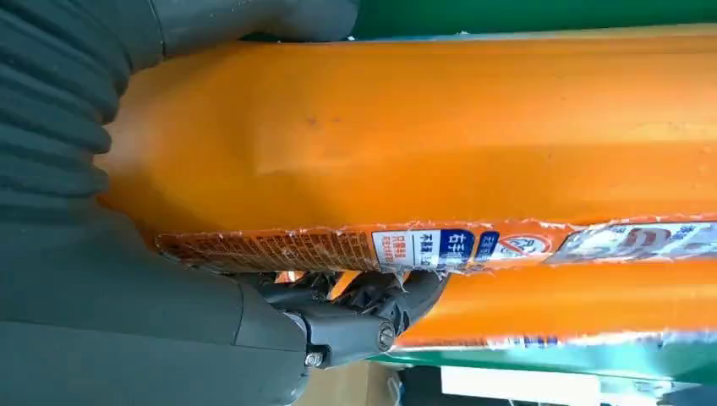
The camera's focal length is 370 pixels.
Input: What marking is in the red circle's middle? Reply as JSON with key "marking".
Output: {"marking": "diagonal slash"}
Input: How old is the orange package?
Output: The photo doesn't show how old the orange package is.
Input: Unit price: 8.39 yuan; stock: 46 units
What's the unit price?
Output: 8.39 yuan
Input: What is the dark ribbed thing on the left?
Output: Part of the robot's gripper
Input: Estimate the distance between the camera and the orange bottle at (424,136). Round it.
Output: about 10 centimeters
